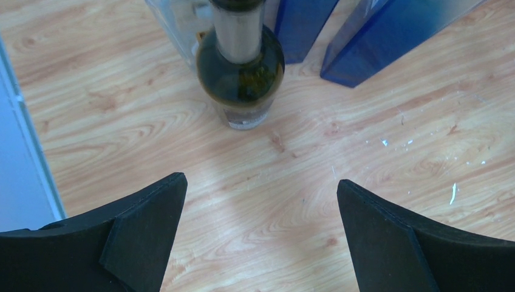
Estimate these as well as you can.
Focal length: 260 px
The side offset from the fingertips to the blue bottle at x=388, y=25 works out to 11.2 cm right.
The distance separating the dark green bottle at x=240, y=57 from the fingertips is 8.1 cm.
The blue bottle at x=388, y=25 lies ahead of the gripper tips, along the gripper axis, by 15.5 cm.
